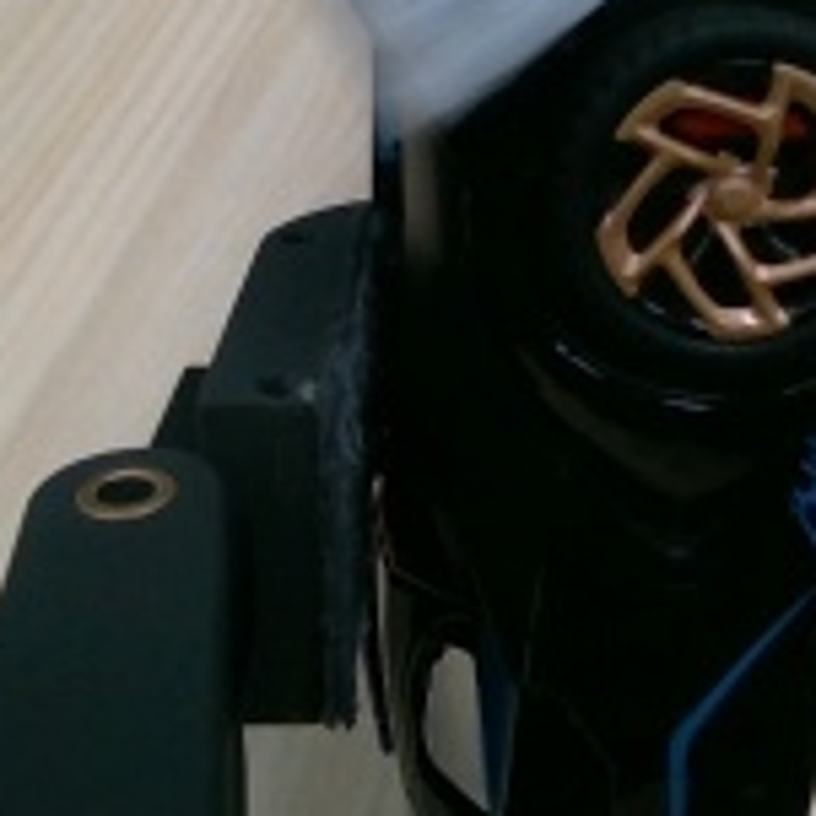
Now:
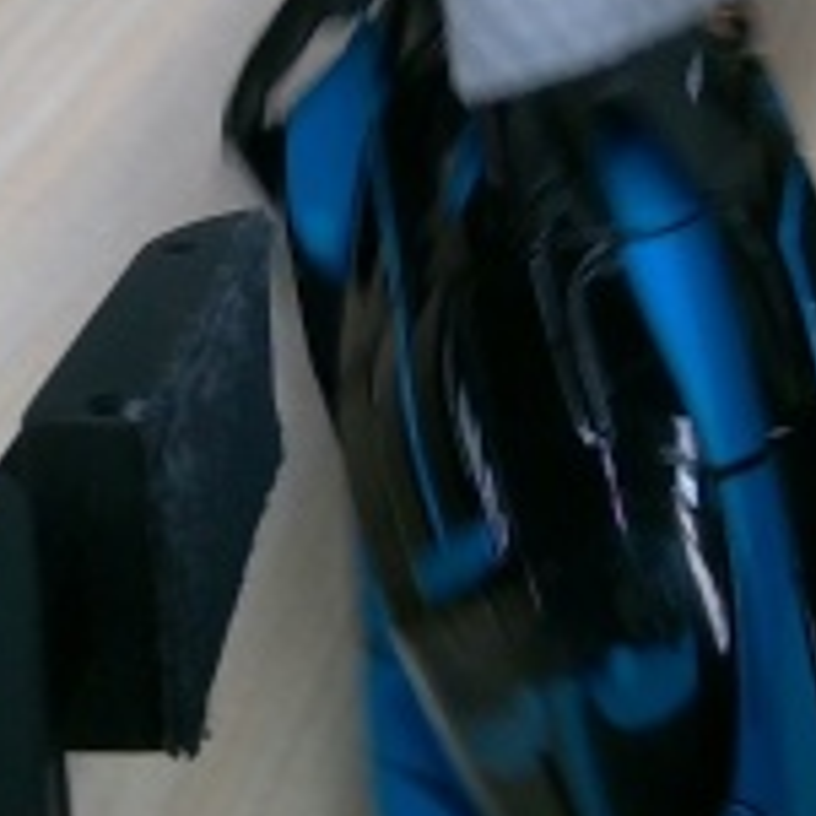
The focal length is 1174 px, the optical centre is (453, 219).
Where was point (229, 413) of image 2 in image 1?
on the gripper
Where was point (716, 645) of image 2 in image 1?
moved
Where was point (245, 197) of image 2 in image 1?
hidden
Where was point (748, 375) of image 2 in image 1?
moved
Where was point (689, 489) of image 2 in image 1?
moved
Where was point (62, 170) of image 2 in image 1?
[109, 339]
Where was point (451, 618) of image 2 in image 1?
moved
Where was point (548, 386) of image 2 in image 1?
moved
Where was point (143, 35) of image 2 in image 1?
[166, 203]
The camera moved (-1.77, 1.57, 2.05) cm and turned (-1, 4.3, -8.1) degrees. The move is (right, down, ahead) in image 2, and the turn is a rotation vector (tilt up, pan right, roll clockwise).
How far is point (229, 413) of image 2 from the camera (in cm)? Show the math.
Same point in image 1: it moves with the camera, so can't triangulate
Depth: about 8.3 cm
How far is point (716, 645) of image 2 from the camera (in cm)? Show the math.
Same point in image 1: it moved, so can't triangulate
Depth: about 11.0 cm
